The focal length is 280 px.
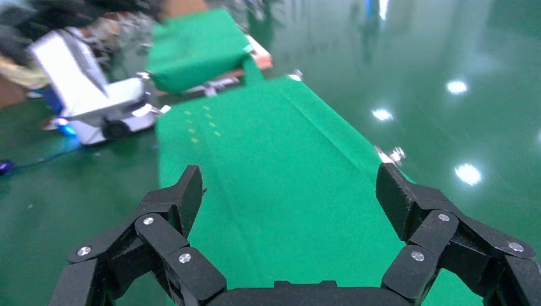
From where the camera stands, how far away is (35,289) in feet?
3.712

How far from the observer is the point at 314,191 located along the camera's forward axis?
0.635m

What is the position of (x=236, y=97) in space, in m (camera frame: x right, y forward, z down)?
(-0.131, 1.018, -0.213)

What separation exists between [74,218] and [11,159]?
3.069 ft

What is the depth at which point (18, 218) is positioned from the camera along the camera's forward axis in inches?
56.63

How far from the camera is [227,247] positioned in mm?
565

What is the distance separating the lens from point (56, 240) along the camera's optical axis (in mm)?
1300

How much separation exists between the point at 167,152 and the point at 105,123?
1208mm

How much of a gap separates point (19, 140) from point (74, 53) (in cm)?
99.3

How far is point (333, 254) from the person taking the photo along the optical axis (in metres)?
0.515

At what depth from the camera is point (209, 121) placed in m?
0.932

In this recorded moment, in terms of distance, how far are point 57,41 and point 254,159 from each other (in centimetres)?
146.9

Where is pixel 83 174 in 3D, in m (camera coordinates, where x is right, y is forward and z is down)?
(-1.117, 1.635, 0.108)

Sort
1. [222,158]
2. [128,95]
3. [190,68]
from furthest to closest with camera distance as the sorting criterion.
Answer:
1. [128,95]
2. [190,68]
3. [222,158]

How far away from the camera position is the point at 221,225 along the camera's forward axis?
60.8 centimetres

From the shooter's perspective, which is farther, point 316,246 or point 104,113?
point 104,113

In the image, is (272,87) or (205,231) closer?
(205,231)

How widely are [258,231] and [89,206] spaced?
1261 millimetres

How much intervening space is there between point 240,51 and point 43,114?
1.980 m

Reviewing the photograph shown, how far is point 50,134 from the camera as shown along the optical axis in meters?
2.011

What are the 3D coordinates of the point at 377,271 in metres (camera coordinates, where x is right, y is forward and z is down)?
(0.181, 0.474, 0.199)

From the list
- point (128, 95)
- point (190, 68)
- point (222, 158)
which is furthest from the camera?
point (128, 95)
